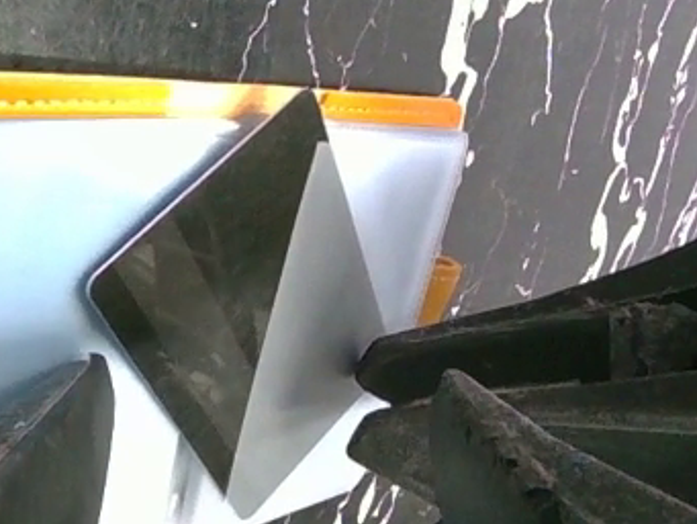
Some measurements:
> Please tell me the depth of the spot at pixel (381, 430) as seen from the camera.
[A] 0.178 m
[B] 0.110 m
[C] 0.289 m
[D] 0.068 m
[A]
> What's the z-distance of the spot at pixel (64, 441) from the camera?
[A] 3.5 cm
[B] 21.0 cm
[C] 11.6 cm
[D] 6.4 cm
[C]
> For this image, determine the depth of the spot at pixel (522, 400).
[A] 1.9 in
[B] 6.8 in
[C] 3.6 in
[B]
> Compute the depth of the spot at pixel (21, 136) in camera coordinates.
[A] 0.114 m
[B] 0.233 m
[A]
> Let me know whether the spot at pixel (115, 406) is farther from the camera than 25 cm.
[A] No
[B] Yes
[A]
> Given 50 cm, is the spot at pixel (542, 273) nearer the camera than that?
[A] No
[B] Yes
[B]
